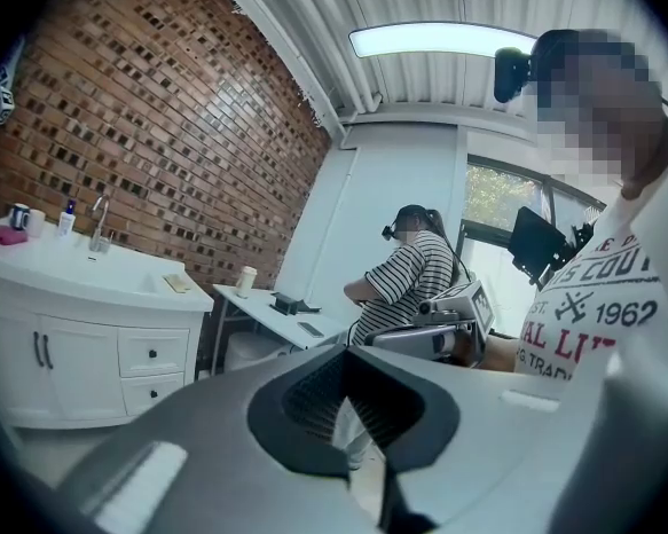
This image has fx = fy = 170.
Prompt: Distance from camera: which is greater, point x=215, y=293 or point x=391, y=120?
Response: point x=391, y=120

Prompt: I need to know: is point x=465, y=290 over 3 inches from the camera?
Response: yes

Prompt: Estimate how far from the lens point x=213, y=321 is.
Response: ~46.6 inches

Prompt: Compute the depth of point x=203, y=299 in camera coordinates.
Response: ~24.5 inches

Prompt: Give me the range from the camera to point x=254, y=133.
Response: ~41.4 inches

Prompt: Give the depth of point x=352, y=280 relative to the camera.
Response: ~54.2 inches

